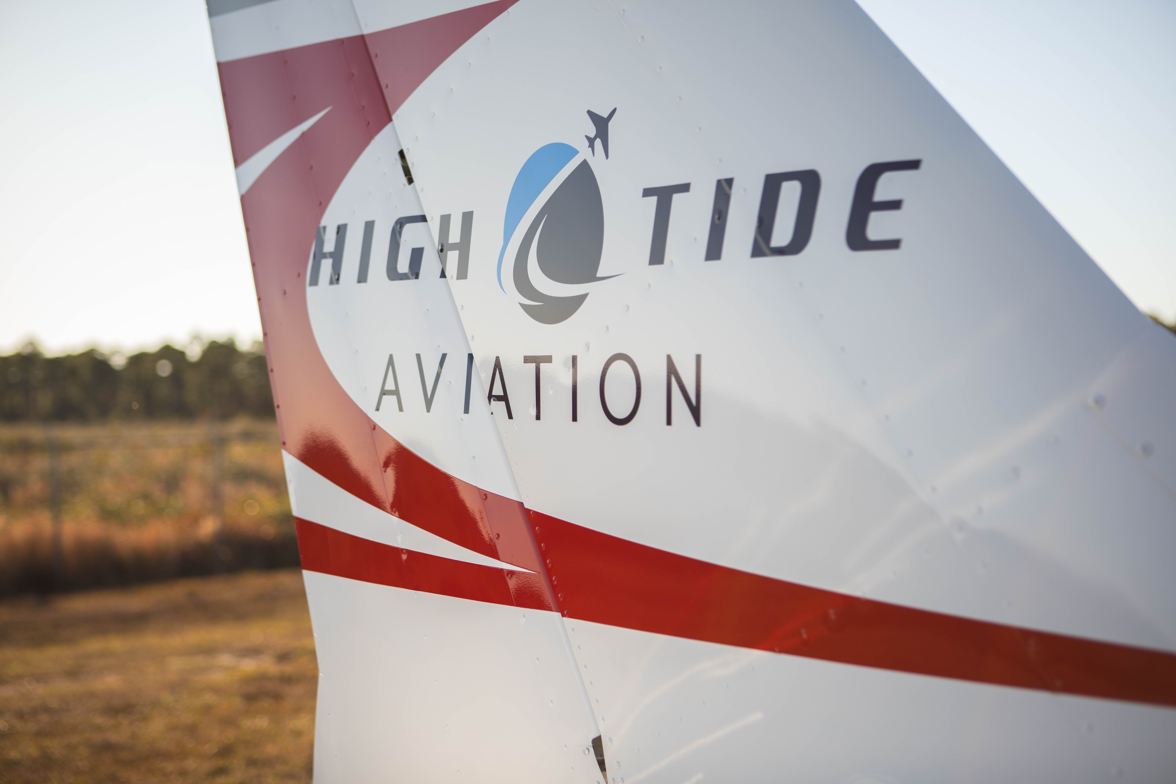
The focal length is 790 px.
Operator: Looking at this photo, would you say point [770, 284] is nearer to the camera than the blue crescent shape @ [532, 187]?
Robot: Yes
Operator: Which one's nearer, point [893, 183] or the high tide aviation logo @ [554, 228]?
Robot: Point [893, 183]
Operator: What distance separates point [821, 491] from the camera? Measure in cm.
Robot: 106.0 centimetres
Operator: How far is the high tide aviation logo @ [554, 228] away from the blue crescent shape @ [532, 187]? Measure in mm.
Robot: 84 millimetres
